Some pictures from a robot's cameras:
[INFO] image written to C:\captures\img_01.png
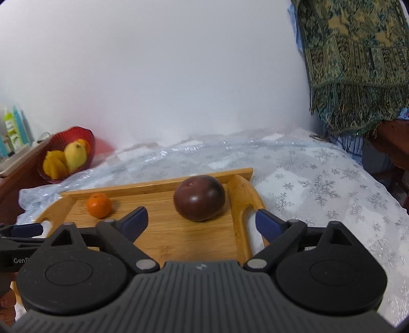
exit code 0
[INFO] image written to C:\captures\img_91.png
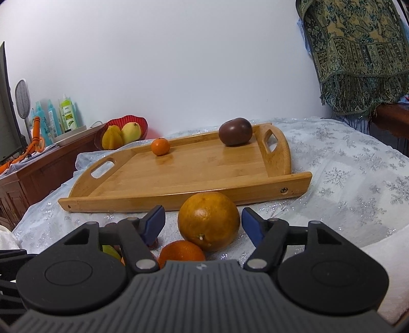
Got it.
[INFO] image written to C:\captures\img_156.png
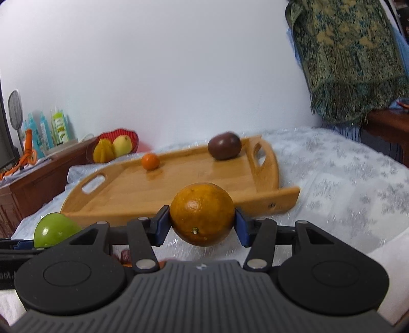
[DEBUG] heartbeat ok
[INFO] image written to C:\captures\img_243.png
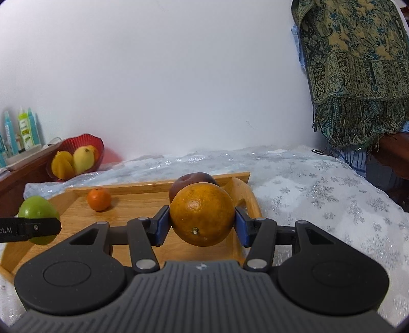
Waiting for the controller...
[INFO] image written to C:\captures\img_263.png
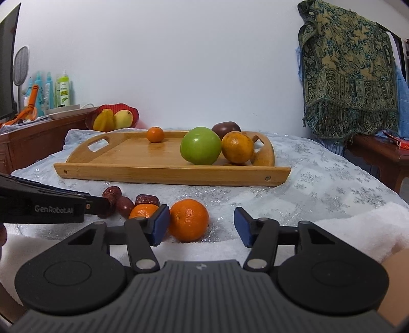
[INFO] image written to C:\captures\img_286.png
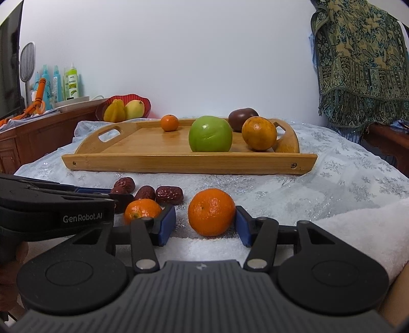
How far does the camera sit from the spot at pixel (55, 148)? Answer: 468 mm
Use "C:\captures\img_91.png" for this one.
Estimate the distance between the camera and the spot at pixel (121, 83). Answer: 746 mm
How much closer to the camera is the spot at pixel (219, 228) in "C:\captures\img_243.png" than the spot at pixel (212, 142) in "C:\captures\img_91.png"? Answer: 294 mm
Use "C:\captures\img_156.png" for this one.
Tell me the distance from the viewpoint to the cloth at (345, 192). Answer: 187 mm
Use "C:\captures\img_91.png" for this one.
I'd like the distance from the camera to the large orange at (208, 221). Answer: 139 mm
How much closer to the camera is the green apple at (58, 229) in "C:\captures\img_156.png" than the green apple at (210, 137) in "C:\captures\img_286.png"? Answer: 104 mm
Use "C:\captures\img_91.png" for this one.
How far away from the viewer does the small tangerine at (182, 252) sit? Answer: 130 mm
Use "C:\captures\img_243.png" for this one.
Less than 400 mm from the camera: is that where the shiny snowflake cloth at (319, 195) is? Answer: yes
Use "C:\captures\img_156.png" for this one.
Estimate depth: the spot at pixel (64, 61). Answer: 706 mm
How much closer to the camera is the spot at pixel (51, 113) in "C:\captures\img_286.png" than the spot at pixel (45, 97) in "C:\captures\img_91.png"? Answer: 351 mm
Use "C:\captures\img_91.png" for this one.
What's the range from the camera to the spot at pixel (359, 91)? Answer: 468 mm
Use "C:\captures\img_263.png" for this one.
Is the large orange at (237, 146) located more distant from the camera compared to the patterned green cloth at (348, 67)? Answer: no
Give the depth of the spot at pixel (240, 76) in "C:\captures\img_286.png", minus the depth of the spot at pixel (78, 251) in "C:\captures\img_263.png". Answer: 647 mm
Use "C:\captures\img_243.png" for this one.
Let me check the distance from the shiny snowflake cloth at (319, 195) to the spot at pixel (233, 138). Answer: 398 mm
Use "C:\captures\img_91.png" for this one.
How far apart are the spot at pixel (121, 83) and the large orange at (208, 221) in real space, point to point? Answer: 817 mm
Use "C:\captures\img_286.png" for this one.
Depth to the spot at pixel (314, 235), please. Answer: 76 mm
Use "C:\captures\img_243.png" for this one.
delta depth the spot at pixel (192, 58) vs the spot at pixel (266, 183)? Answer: 220 mm
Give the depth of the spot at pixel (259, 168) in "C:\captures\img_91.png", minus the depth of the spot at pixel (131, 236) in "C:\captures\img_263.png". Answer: 176 mm
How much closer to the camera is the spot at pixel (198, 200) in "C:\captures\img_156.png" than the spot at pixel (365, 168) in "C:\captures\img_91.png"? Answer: 79 mm
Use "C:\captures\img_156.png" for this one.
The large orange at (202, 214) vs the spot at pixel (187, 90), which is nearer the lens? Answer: the large orange at (202, 214)
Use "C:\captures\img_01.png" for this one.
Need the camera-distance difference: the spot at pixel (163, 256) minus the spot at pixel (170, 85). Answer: -341 mm
